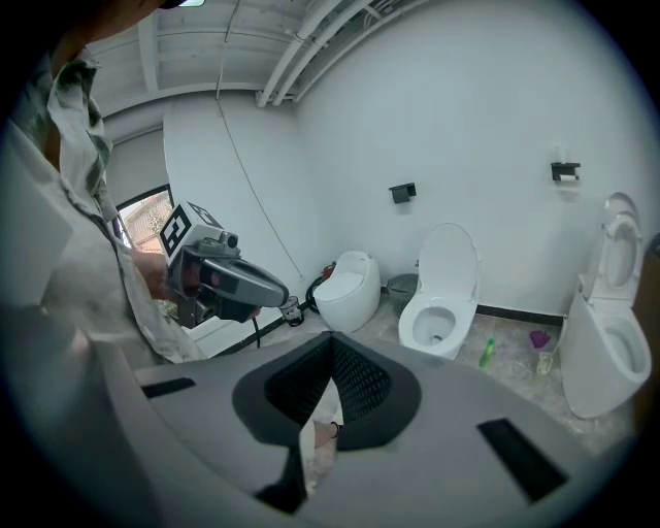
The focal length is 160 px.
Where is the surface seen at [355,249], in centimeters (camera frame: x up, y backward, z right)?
(10.4, -197.0, 31.1)

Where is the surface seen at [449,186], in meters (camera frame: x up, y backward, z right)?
(0.548, -0.973, 0.911)

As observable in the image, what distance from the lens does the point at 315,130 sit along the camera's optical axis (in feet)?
5.50

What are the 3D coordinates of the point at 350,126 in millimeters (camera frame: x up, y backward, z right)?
(1370, -1346, 201)

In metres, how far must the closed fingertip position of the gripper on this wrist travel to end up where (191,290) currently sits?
0.18

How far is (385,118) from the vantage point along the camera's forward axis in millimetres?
1080

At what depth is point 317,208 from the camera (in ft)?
7.07

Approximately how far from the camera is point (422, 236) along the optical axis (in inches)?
51.34

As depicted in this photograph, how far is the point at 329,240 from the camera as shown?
7.560ft

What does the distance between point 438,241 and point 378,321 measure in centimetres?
99.1

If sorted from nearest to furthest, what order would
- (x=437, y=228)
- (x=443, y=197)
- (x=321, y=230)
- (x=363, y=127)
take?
(x=437, y=228)
(x=443, y=197)
(x=363, y=127)
(x=321, y=230)

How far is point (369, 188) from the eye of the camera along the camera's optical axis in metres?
1.51

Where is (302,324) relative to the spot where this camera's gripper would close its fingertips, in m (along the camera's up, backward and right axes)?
(-0.771, -1.699, -0.338)

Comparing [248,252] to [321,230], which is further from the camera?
[321,230]

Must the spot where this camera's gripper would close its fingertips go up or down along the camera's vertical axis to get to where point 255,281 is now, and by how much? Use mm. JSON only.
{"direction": "up", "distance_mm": 26}

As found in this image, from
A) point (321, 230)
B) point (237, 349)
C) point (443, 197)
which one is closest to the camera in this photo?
point (443, 197)

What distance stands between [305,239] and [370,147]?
1345mm

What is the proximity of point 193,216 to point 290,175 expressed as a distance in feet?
6.81

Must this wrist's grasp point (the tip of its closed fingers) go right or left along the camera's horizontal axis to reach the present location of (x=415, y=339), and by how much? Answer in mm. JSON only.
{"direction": "right", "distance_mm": 525}

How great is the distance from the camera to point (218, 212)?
1461 mm

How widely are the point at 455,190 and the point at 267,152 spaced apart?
6.910 feet

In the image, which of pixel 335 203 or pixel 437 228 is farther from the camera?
pixel 335 203

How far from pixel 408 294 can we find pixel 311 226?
58.41 inches

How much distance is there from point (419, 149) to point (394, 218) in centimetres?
65.9

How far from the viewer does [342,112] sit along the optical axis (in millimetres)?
1325

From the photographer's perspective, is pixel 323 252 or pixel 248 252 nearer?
pixel 248 252

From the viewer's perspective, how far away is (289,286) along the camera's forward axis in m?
1.99
